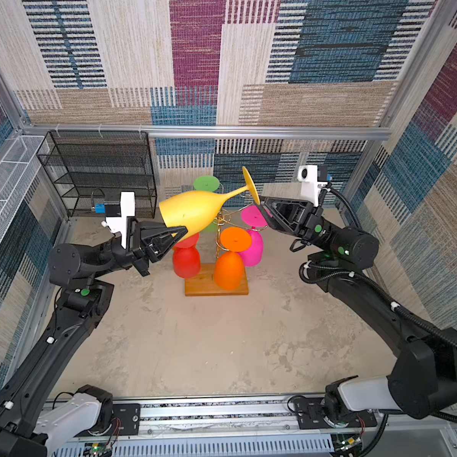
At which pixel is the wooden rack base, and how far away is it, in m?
(203, 283), 0.993 m
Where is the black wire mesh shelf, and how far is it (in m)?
(78, 166), 1.099 m
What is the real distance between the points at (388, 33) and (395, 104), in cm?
21.4
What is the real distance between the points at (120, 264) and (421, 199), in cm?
86.9
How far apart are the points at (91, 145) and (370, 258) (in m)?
0.929
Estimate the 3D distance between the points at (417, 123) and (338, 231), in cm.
58.0
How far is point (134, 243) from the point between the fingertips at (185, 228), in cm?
9.3
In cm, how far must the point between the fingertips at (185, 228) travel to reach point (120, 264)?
13.2
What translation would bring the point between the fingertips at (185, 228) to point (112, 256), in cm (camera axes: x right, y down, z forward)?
-12.8, 5.0, -0.6
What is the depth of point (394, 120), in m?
0.943
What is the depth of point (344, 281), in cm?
56.0
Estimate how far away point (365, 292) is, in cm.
52.7
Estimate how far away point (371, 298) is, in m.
0.515
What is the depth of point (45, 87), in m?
0.864
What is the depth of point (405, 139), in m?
0.895
